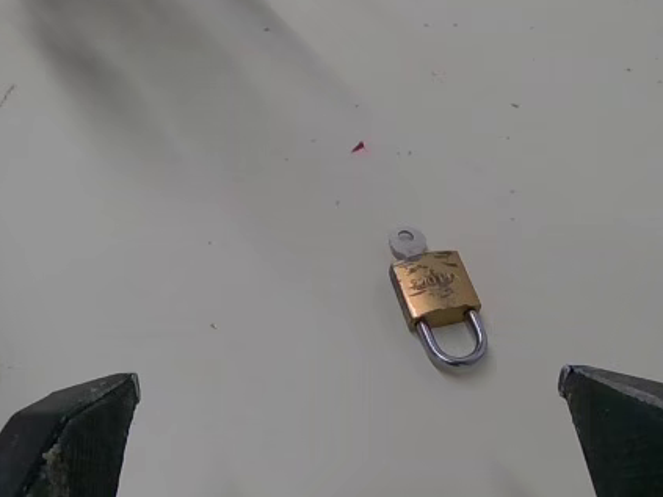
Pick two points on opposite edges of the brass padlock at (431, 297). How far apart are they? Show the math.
True span ~ 2.4 cm
Edge pixels: (401, 309), (470, 283)
Span in the image = sqrt((470 - 401)**2 + (309 - 283)**2) = 74 px
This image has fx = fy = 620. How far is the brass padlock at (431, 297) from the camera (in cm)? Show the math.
Distance from the camera = focal length * true span / span in the image = 620 * 2.4 / 74 = 20.1 cm
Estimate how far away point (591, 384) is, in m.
0.093
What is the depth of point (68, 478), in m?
0.074
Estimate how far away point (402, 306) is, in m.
0.201
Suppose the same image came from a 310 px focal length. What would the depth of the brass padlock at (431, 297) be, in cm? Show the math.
Distance from the camera = focal length * true span / span in the image = 310 * 2.4 / 74 = 10.1 cm
